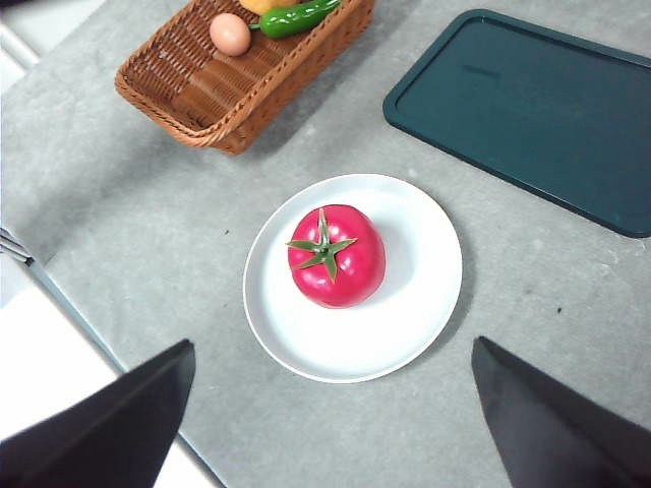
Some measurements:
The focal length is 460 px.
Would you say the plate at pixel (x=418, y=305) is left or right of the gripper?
Right
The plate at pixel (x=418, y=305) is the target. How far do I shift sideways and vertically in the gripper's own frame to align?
Right: 6.7 cm, down: 10.6 cm
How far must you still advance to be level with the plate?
21.7 cm
